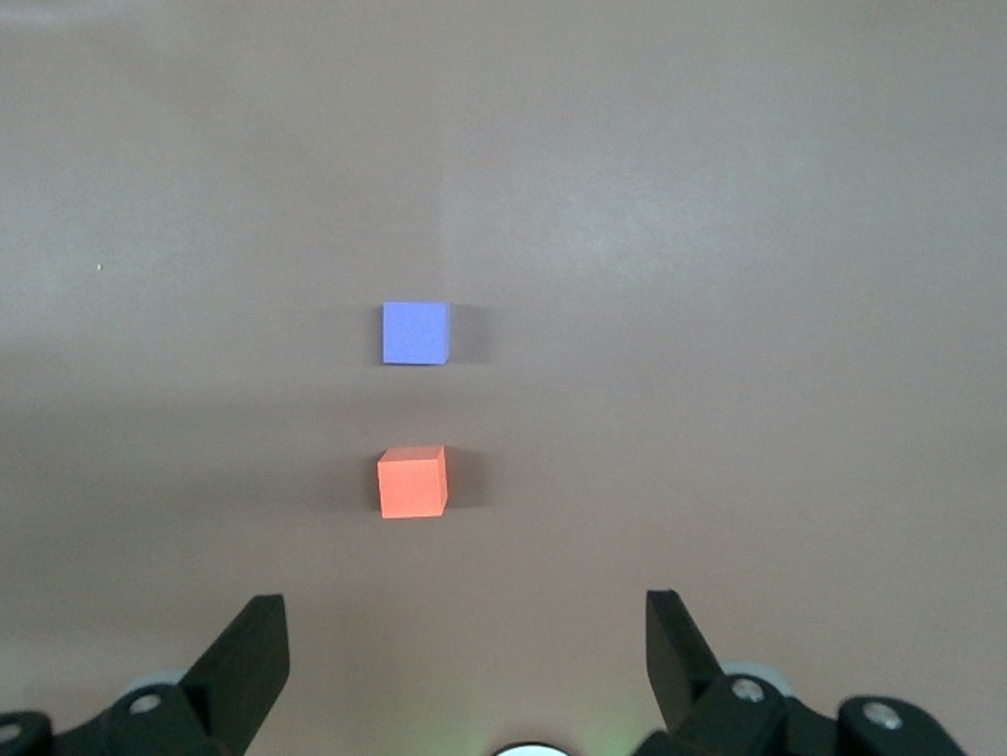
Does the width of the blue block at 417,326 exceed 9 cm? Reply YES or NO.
NO
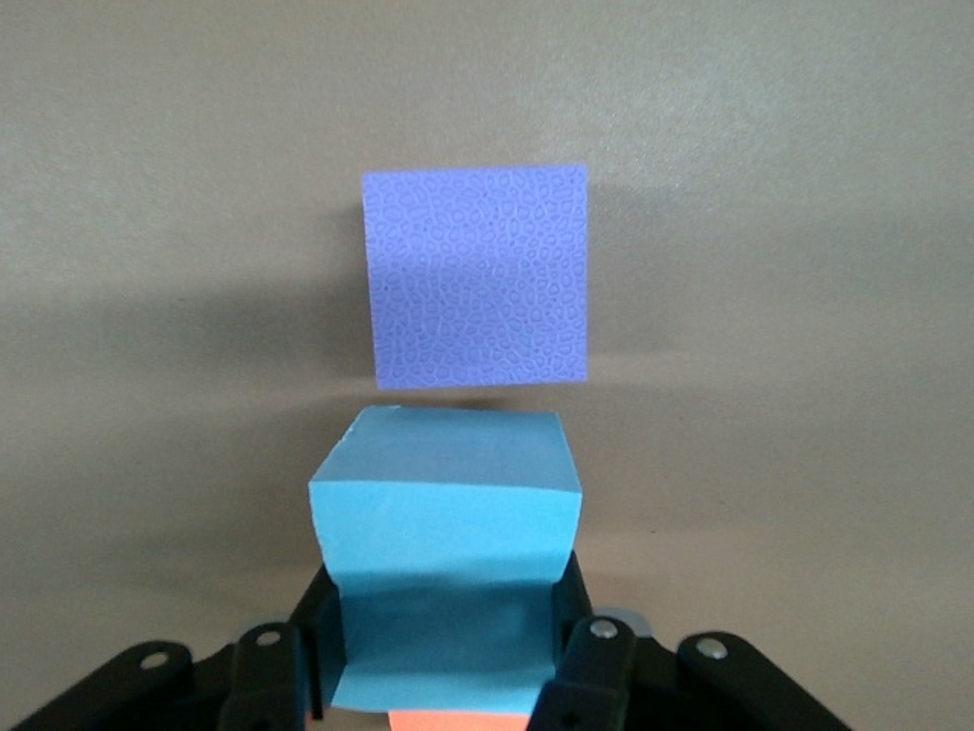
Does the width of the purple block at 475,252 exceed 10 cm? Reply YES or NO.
NO
